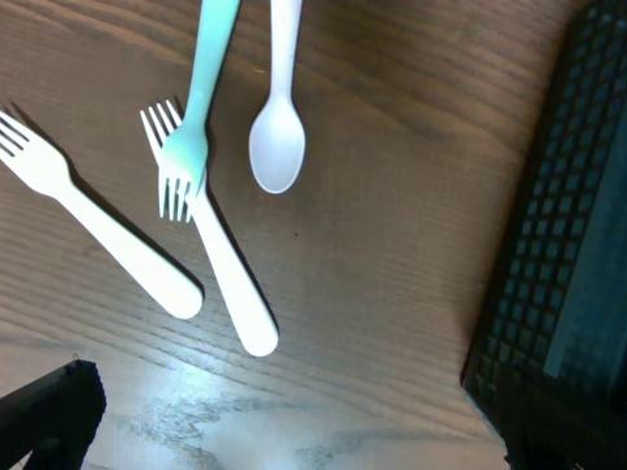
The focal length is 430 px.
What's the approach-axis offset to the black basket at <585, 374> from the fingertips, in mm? About 138 mm along the axis.
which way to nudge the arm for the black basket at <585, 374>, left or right Right, as far as I can tell.
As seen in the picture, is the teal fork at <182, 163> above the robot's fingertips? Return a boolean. True.
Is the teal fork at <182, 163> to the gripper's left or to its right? Left, as far as I can tell.
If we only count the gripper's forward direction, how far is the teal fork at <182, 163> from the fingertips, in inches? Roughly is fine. Close to 6 in.
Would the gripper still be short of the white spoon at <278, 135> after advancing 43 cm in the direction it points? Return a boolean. false
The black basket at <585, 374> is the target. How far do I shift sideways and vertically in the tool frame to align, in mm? It's 192 mm right and 131 mm down in the gripper's frame.
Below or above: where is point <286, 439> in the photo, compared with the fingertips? Point <286, 439> appears below the fingertips in the photo.
